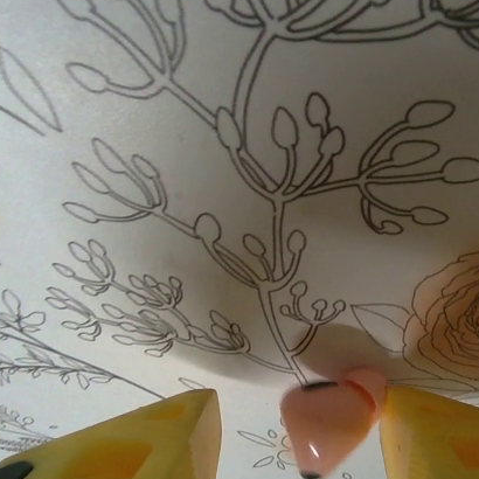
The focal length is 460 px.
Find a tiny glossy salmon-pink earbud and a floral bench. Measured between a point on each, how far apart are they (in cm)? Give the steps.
Tiny glossy salmon-pink earbud: at (328, 421), depth: about 8.5 cm
Floral bench: at (268, 95), depth: about 5.5 cm
Offset in the image plane: about 5.2 cm
Depth offset = 8.5 - 5.5 = 3.0 cm
Distance = sqrt(offset in the image plane^2 + depth offset^2) = sqrt(5.2^2 + 3.0^2) = 6.0 cm
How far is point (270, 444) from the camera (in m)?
0.12
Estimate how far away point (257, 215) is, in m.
0.07
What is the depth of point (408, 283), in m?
0.07
